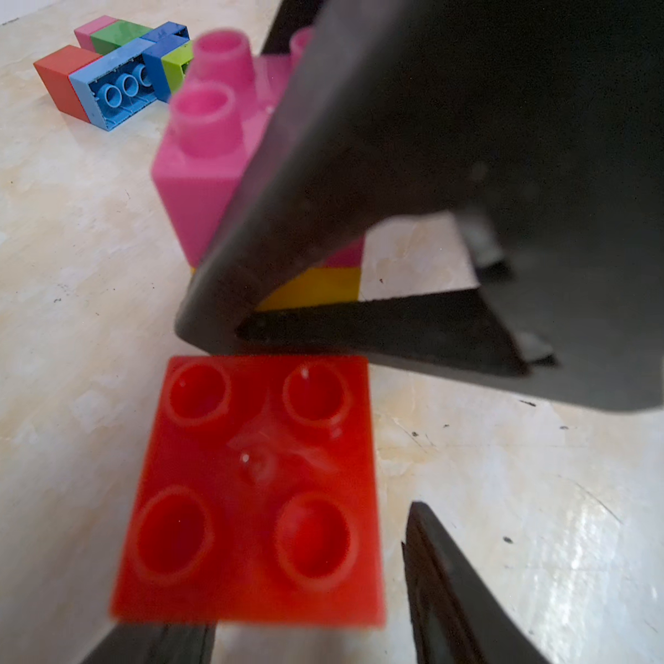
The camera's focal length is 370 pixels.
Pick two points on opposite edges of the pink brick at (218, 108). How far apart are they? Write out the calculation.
Real size ≈ 2.9 cm
Edges: (167, 212), (249, 45)
Size in pixels = √((249 - 167)² + (212 - 45)²) = 186 px
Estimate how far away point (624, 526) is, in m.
0.128
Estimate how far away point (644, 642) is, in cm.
11.2
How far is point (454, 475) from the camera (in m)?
0.139
